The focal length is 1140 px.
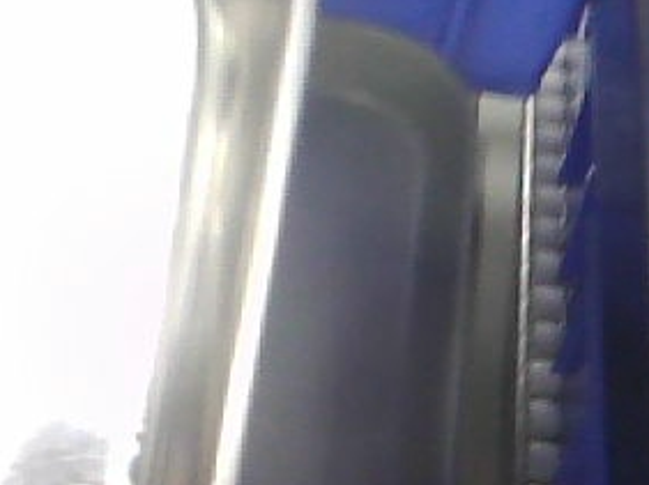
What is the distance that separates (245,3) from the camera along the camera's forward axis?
16.1 centimetres

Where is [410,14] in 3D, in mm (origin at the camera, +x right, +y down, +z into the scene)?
(25, -69, 360)

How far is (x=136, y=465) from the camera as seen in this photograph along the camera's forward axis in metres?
0.155

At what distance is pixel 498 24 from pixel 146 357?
0.233m

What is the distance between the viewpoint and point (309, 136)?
353 mm

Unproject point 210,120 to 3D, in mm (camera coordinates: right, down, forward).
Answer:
(-16, -17, 163)

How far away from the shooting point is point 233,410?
0.125 metres

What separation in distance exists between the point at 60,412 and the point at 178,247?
2.9cm

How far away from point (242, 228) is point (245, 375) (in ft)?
0.077

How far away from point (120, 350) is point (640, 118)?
207 mm

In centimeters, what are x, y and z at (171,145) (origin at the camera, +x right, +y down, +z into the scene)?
(-2.2, -1.4, 16.2)

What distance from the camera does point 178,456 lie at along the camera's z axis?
123mm

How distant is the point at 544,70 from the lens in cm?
38.0

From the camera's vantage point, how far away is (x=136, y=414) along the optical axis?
0.159 m

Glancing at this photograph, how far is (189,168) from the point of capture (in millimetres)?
162

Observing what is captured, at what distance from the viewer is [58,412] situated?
0.515 ft

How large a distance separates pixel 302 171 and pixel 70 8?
0.613ft
